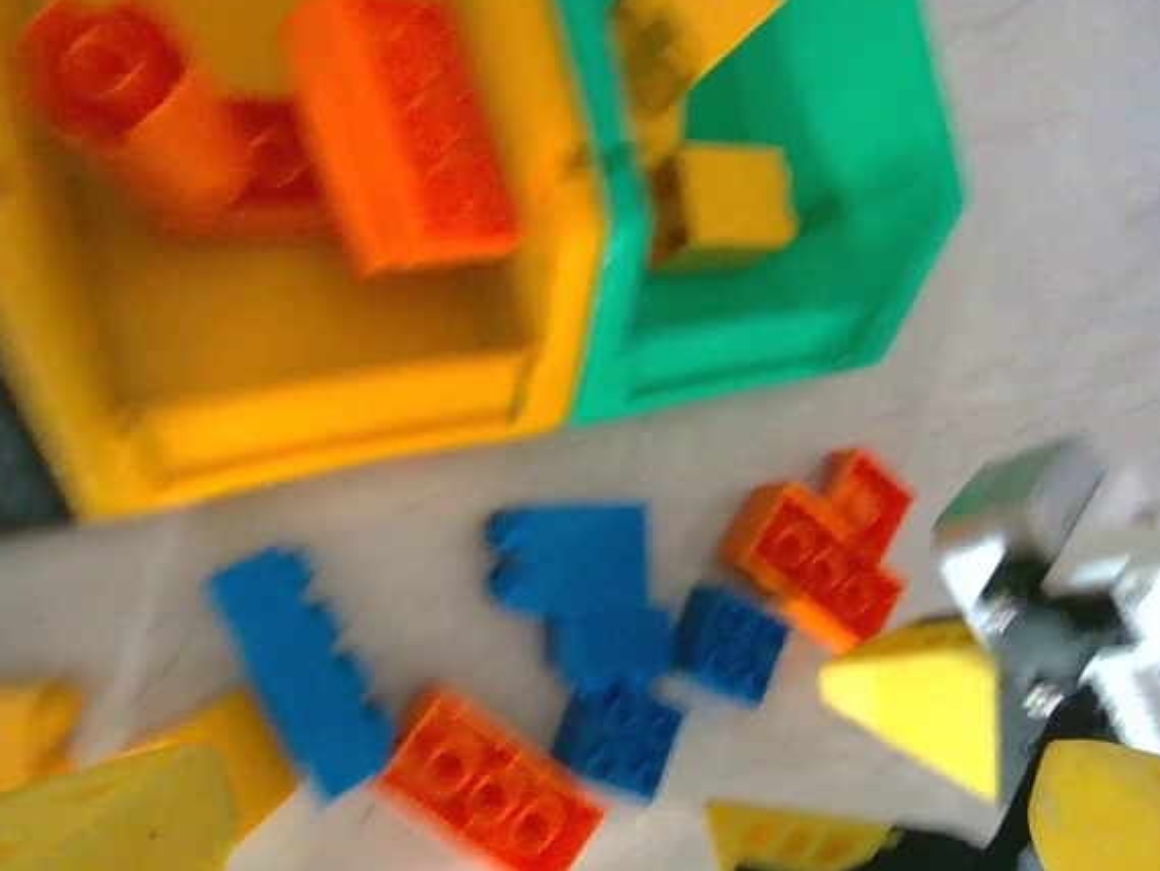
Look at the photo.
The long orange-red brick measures 0.032 m across.
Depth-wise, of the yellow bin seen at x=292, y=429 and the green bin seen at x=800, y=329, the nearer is the yellow bin.
